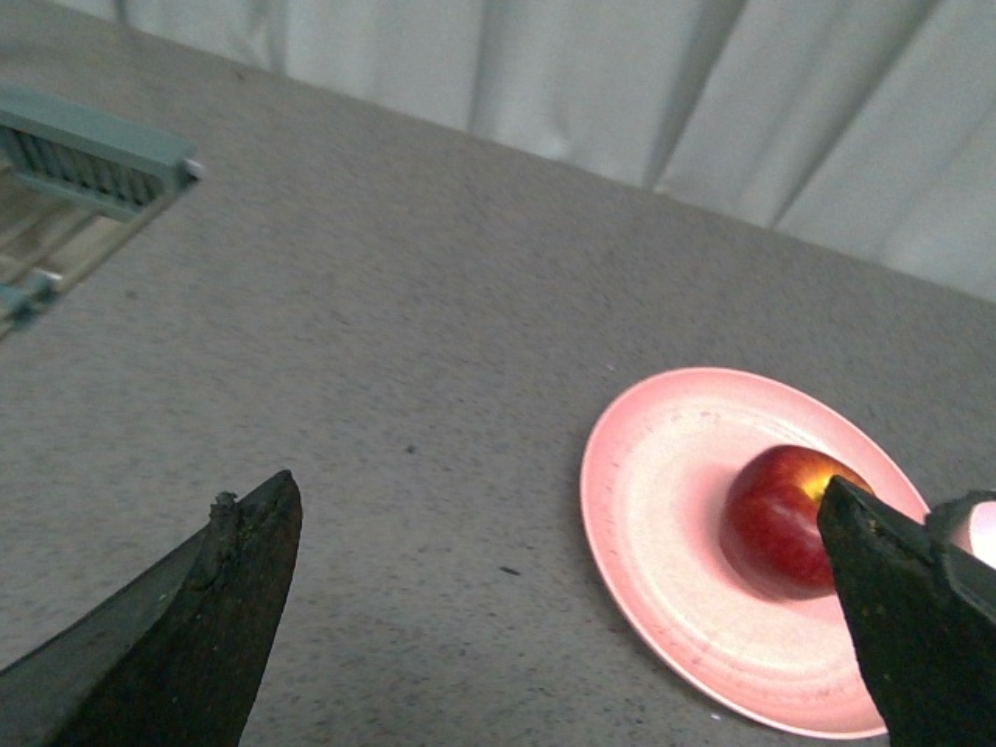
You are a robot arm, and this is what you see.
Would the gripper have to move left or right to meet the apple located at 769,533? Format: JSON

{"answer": "right"}

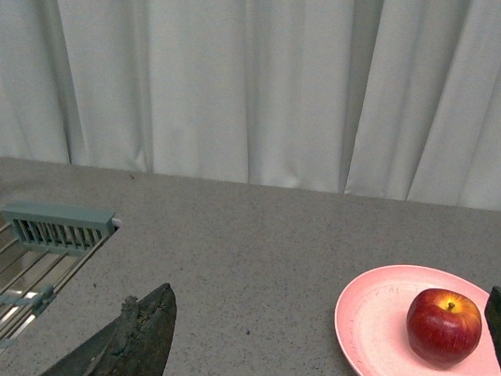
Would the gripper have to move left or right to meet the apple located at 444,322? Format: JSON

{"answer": "right"}

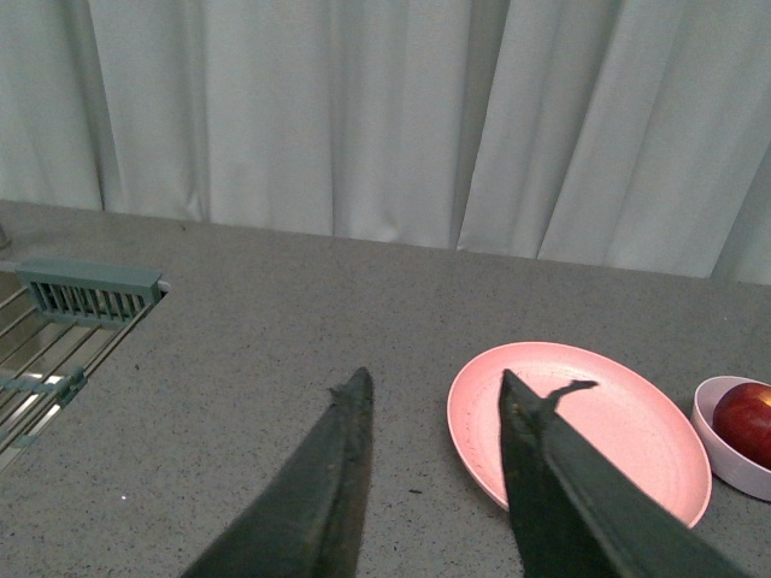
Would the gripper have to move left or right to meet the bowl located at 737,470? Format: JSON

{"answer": "right"}

